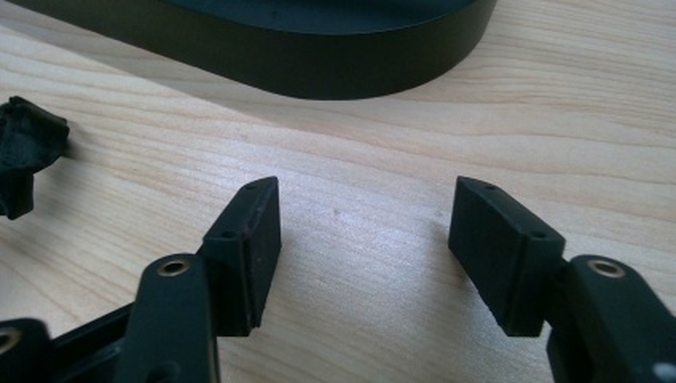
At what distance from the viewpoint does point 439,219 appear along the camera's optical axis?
0.112 meters

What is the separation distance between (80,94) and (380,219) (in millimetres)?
132

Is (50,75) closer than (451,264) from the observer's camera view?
No

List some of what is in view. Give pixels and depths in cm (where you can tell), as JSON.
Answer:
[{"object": "tray wall", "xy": [319, 67], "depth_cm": 12.3}, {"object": "bow tie", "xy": [23, 152]}]

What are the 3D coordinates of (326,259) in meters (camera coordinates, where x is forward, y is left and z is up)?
(0.106, 0.003, -0.021)

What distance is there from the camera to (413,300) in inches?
3.91

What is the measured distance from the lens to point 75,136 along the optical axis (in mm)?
130

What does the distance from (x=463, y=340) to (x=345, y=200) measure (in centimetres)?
5.4

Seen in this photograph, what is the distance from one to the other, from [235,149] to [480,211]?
0.087 metres

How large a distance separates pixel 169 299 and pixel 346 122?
0.310 ft

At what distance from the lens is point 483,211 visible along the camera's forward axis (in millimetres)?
78

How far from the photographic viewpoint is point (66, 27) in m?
0.162

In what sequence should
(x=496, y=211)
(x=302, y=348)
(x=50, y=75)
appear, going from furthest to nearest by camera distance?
(x=50, y=75) → (x=302, y=348) → (x=496, y=211)

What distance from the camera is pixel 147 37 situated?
14.4 centimetres

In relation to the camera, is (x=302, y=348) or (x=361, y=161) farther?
(x=361, y=161)

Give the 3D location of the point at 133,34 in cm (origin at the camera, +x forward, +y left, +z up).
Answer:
(14.6, 8.7, 6.7)

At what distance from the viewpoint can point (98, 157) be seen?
12.5 centimetres

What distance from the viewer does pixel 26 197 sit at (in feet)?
0.326
